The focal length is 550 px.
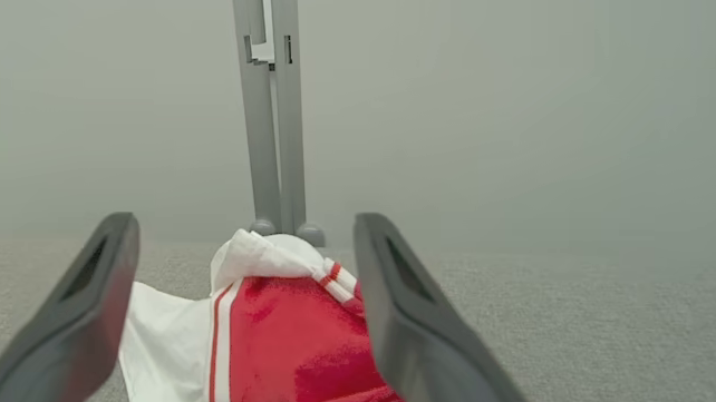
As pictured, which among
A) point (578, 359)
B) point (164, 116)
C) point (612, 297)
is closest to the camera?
point (578, 359)

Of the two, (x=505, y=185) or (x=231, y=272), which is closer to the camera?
(x=231, y=272)

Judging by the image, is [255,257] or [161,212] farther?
[161,212]

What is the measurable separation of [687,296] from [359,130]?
0.404 metres

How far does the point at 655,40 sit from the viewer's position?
0.676 meters

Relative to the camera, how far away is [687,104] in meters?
0.704

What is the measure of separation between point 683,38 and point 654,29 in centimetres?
3.2

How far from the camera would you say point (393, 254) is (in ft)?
0.335

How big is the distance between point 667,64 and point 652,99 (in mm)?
41

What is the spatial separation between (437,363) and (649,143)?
0.723 metres

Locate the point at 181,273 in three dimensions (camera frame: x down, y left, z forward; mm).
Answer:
(59, 139, 425)

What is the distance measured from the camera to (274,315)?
0.264 m

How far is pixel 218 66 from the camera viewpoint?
27.89 inches

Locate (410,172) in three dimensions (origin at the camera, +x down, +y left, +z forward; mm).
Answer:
(-37, -65, 750)

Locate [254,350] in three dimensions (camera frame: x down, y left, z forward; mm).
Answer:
(70, 48, 257)

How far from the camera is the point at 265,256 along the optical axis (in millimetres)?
272

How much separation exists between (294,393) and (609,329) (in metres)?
0.230

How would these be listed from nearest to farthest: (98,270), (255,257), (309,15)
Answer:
(98,270)
(255,257)
(309,15)

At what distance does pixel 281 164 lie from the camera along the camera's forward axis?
2.489 feet

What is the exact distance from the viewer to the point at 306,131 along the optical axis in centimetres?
73.3

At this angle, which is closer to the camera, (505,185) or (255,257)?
(255,257)

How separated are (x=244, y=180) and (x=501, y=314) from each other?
47.0 cm

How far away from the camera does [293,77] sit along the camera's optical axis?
70.5 centimetres
